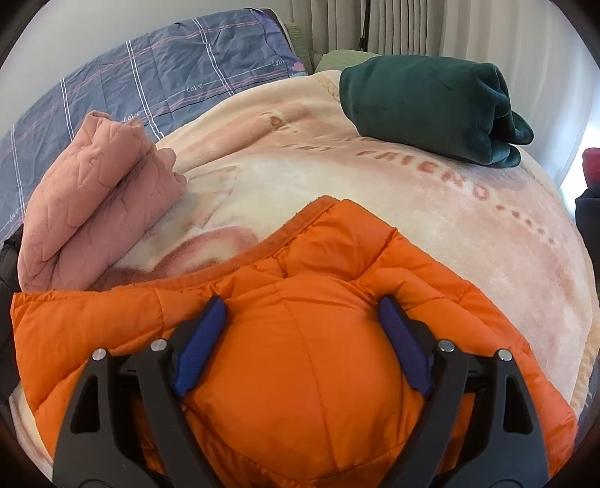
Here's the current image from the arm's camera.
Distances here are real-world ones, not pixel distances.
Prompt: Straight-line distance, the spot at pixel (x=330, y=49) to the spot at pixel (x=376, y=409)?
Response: Somewhere around 131.6 cm.

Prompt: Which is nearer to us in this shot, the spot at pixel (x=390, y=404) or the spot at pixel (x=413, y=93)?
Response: The spot at pixel (x=390, y=404).

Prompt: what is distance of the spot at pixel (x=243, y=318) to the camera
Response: Approximately 9.7 cm.

